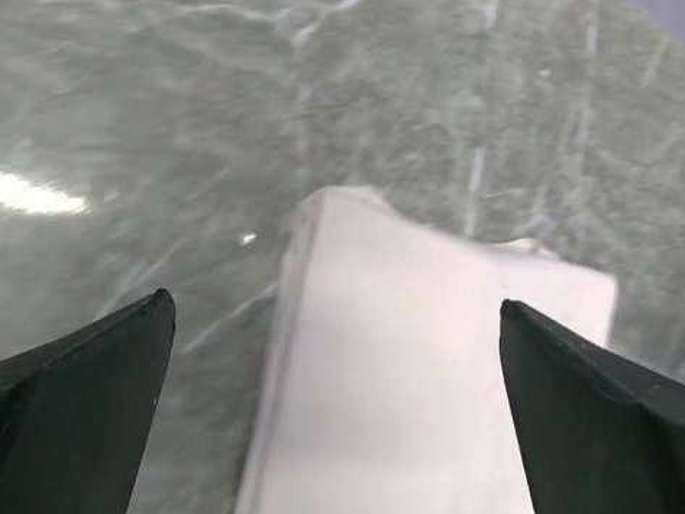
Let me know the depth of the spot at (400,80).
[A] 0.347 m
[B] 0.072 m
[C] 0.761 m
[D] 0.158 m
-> [A]
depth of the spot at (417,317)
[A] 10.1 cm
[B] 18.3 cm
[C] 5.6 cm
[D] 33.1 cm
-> [D]
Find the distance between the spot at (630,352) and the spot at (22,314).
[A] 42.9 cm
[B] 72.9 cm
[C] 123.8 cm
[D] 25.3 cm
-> [A]
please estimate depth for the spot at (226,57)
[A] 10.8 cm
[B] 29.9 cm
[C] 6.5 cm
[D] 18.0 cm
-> [B]
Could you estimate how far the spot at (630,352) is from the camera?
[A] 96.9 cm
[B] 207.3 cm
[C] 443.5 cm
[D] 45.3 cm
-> [D]
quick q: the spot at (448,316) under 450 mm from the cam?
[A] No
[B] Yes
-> [B]
